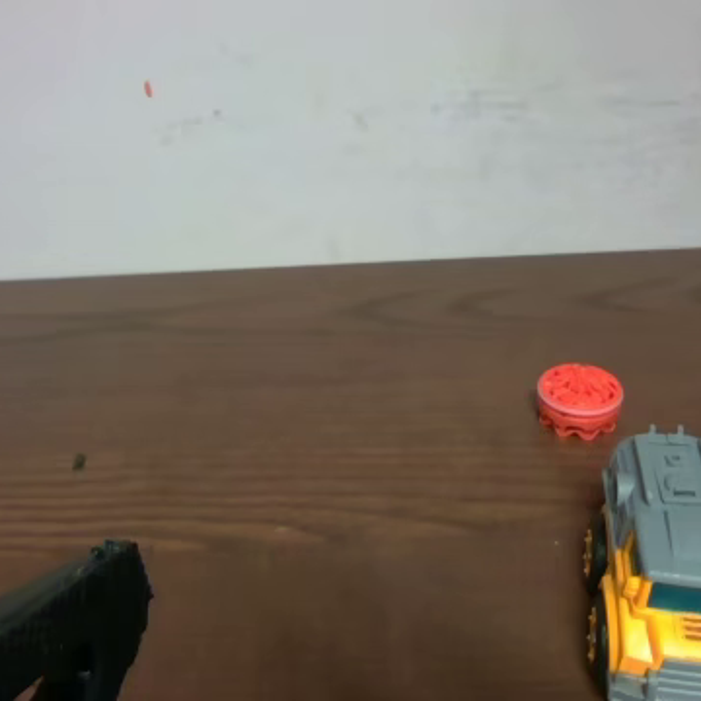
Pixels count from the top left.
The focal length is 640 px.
Relative to the jaws, the side-to-side position of the truck located at 666,555 is 3 inches to the right.
The remaining forward travel before the fingers are even with the truck located at 666,555 is 4 inches.
